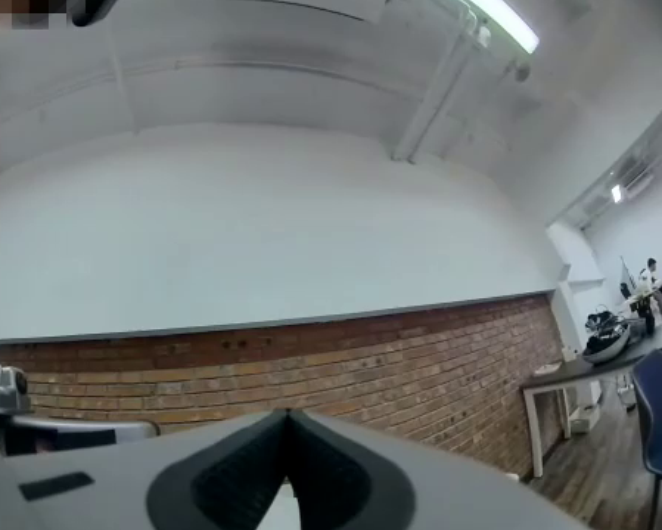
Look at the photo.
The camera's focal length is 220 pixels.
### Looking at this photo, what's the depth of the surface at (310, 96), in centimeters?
172.3 cm

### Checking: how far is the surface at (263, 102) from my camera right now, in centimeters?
162.6 cm

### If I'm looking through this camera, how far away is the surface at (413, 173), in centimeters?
200.1 cm

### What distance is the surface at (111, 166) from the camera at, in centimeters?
106.3 cm

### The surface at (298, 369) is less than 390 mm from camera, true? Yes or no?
No

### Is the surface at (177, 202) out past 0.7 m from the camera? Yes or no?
Yes

